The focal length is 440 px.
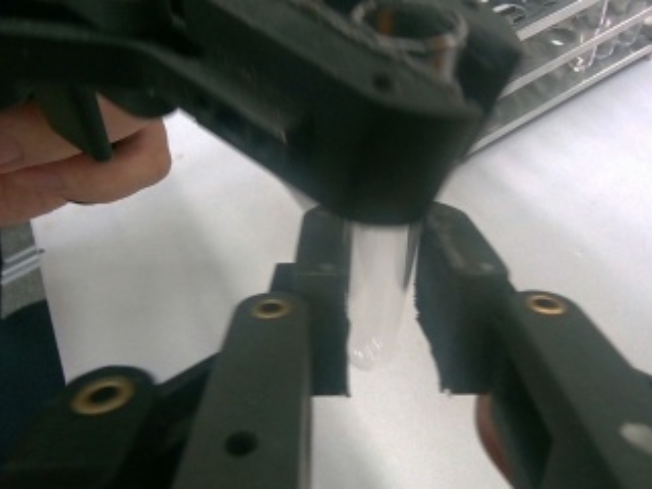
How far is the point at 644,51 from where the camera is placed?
28.0 centimetres

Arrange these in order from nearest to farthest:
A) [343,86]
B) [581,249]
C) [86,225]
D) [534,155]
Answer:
1. [343,86]
2. [581,249]
3. [534,155]
4. [86,225]

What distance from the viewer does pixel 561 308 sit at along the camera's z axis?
0.070 meters

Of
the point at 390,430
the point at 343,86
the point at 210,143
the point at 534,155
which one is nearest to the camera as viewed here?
the point at 343,86

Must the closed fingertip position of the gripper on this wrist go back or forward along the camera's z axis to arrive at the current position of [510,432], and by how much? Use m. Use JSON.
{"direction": "back", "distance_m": 0.043}

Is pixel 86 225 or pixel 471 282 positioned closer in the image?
pixel 471 282

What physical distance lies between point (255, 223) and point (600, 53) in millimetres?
240

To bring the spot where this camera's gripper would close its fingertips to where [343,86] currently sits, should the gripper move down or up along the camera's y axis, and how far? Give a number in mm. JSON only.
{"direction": "up", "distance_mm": 25}

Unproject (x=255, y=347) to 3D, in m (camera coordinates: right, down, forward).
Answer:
(-0.010, 0.015, 0.065)

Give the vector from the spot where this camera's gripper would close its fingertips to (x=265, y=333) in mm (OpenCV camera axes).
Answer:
(-24, 7, -44)

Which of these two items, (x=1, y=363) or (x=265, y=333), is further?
(x=1, y=363)

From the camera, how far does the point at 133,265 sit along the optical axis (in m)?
0.261

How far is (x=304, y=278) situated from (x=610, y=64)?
29.8 centimetres

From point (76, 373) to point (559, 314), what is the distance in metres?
0.231

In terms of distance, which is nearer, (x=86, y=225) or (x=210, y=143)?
(x=86, y=225)

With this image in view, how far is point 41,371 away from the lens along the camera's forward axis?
0.868 feet

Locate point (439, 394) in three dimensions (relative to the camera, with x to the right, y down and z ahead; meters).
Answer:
(0.048, 0.064, 0.186)

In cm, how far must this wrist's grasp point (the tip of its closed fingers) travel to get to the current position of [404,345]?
10.1

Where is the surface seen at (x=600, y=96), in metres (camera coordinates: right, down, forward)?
(0.178, -0.096, 0.276)

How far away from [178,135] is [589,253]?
0.914ft

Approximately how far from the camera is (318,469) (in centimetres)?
17.8

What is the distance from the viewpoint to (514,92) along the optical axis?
0.829 ft

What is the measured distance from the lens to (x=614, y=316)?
191mm

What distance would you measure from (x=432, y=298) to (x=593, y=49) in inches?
10.18

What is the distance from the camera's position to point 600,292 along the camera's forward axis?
0.654 ft

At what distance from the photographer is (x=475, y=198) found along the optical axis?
24.5 centimetres

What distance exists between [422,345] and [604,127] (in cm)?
18.2
